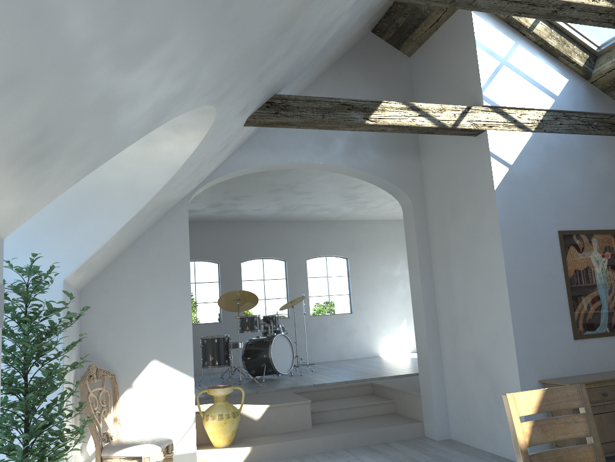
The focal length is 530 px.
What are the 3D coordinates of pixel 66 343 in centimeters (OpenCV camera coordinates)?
(-179, 84, 397)

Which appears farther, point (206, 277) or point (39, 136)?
point (206, 277)

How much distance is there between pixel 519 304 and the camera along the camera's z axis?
493 cm

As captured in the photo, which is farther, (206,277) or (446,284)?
(206,277)

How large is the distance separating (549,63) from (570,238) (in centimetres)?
185

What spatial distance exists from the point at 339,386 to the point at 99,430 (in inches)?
140

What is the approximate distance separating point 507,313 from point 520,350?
0.35 m

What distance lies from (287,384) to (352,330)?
3818 millimetres

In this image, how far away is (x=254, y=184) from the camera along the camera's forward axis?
805cm

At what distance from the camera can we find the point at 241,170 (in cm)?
571

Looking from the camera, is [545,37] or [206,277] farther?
[206,277]

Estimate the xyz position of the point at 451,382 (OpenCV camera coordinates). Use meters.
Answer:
(1.57, 1.65, 5.83)

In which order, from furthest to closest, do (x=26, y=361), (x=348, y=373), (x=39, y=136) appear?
1. (x=348, y=373)
2. (x=26, y=361)
3. (x=39, y=136)

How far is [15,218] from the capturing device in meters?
2.04

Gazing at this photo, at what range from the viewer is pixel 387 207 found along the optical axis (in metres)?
10.5

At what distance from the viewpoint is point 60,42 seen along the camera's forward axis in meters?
1.29

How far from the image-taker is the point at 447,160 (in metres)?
5.82

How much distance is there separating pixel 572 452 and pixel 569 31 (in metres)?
4.54

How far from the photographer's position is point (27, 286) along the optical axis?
324 cm

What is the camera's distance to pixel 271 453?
5514 millimetres

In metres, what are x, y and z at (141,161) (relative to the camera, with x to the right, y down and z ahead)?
(-1.19, -0.50, 3.80)

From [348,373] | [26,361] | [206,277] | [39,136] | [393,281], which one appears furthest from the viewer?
[393,281]

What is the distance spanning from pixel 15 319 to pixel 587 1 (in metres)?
3.92
